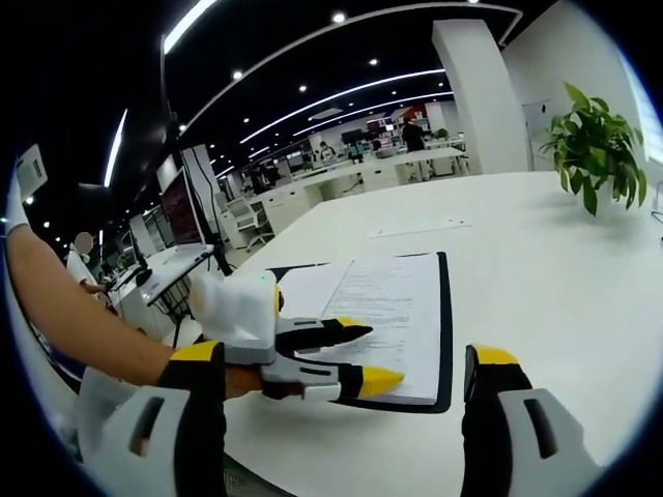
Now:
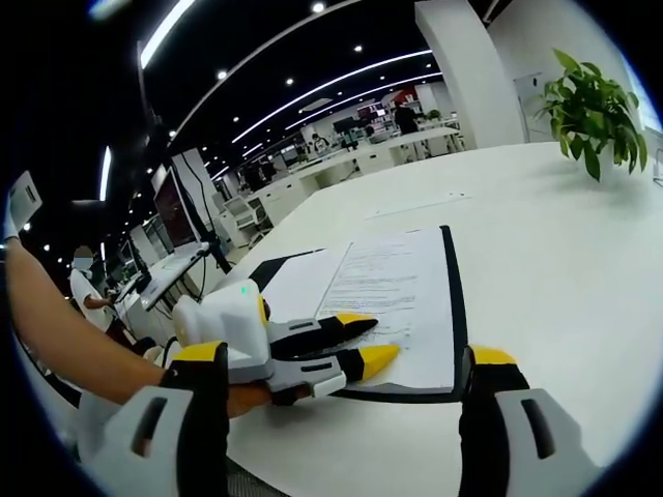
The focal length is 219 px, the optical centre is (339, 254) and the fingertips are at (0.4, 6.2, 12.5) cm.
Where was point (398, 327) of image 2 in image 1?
[392, 343]
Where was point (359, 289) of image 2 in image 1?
[358, 306]
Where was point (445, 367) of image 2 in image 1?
[432, 381]
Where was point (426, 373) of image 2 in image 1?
[415, 385]
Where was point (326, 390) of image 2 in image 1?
[322, 397]
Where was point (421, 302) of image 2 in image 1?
[414, 323]
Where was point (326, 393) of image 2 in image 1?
[323, 400]
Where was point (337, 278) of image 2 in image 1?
[337, 294]
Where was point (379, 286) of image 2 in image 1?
[376, 304]
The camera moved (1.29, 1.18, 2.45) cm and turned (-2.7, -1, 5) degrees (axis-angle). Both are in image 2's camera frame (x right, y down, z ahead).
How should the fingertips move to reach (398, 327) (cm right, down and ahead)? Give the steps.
Same point in image 1: (392, 343)
Lens distortion: small
Without the rotation = (392, 343) rotated by (2.7, 1, -5) degrees = (402, 327)
Disparity in x = 402 - 398 = 4 px, too small to triangulate
Estimated depth: about 22.8 cm
Right of the camera: about 6.5 cm
Down from the camera: about 8.2 cm
Offset = (right, down, depth) - fingertips = (6.5, 8.2, 22.8) - (0.4, 6.2, 12.5) = (6.1, 2.0, 10.3) cm
Between the fingers? no
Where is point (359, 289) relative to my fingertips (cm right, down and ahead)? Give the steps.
Same point in image 1: (358, 306)
Lens distortion: small
Without the rotation = (358, 306) rotated by (2.7, 1, -5) degrees = (366, 293)
Disparity in x = 366 - 359 = 7 px, too small to triangulate
Estimated depth: about 31.5 cm
Right of the camera = (x - centre x) * depth / focal length = (359 - 339) * 31.5 / 219 = 2.9 cm
Down from the camera = (y - centre y) * depth / focal length = (289 - 254) * 31.5 / 219 = 5.0 cm
Offset = (right, down, depth) - fingertips = (2.9, 5.0, 31.5) - (0.4, 6.2, 12.5) = (2.5, -1.2, 19.0) cm
Between the fingers? no
